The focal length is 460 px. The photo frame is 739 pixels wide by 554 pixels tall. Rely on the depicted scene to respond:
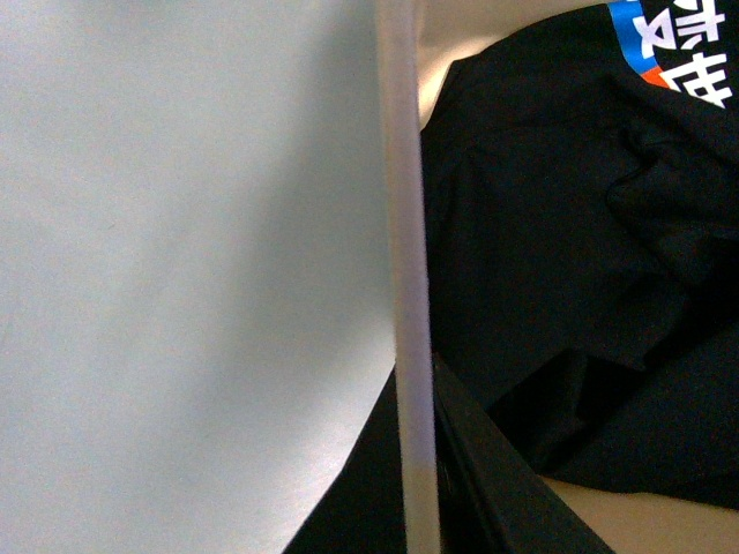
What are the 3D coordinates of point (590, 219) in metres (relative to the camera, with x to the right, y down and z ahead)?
(0.112, -0.032, 0.232)

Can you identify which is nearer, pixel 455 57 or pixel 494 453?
pixel 494 453

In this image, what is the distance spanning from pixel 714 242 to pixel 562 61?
0.117 m

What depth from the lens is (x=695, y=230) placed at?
22.4cm

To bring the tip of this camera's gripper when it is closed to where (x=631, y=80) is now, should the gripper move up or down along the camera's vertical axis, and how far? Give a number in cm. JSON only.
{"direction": "up", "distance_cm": 12.0}

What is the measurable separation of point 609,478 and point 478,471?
197 millimetres

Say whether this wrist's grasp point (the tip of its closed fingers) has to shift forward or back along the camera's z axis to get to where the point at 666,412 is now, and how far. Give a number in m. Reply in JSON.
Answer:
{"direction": "forward", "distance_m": 0.119}

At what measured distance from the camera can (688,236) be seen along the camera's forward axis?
0.734ft

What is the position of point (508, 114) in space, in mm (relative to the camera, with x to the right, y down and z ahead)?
(71, -87, 235)

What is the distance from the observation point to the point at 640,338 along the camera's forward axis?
22.8cm

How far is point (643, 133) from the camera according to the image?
23.1 cm

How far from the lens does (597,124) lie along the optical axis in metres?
0.234

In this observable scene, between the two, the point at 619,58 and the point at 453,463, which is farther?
the point at 619,58

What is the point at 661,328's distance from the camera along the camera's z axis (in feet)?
0.749

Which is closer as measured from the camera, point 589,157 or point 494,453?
point 494,453

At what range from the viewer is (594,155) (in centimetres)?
23.5

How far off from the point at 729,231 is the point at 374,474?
0.242 metres

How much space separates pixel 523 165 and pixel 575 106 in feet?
0.131

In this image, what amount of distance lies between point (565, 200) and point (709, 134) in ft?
0.242

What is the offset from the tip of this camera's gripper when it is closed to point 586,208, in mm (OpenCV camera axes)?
(100, -57, 131)

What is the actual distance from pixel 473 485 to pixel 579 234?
0.197 metres

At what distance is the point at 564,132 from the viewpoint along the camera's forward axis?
0.771 feet

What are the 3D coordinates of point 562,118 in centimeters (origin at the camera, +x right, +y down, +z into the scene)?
(9.9, -8.5, 23.4)

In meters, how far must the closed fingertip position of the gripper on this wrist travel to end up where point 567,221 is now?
0.166

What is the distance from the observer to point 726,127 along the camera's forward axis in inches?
8.71
